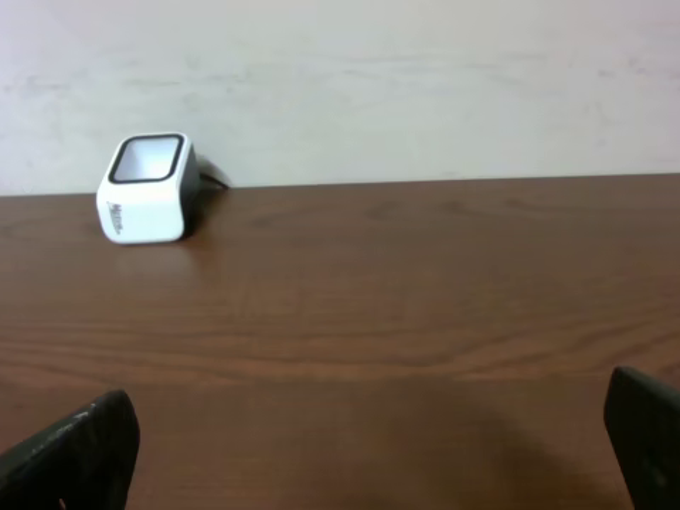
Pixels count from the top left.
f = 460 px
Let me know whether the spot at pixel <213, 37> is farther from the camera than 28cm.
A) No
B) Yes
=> B)
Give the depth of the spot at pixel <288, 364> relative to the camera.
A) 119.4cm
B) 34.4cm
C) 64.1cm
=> B)
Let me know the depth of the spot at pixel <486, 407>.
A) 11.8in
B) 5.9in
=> A)
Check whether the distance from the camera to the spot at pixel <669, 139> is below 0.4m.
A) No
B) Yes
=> A)
